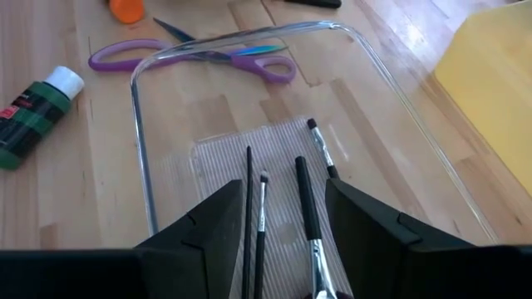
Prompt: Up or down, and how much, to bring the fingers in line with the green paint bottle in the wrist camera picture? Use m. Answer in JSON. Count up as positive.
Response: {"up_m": 0.007}

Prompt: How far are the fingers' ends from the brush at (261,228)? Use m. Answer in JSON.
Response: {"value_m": 0.122}

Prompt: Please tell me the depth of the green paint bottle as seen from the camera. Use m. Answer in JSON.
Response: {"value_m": 0.230}

